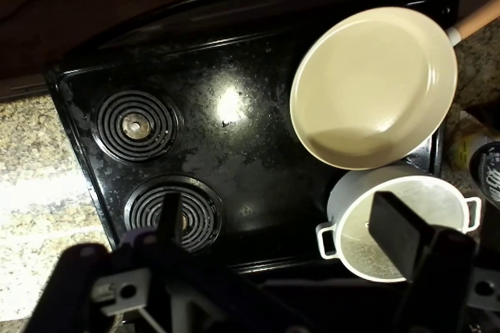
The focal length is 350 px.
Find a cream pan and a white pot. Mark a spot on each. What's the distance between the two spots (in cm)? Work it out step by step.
Cream pan: at (373, 90), depth ≈ 66.1 cm
White pot: at (340, 200), depth ≈ 70.2 cm
Offset across the image ≈ 21.6 cm
Depth offset = 70.2 − 66.1 = 4.1 cm
Distance = √(offset across the image² + depth offset²) = √(21.6² + 4.1²) = 22.0 cm
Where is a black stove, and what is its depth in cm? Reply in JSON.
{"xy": [259, 167], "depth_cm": 74.2}
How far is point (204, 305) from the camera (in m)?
0.084
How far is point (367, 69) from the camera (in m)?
0.642
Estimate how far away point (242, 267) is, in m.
0.853
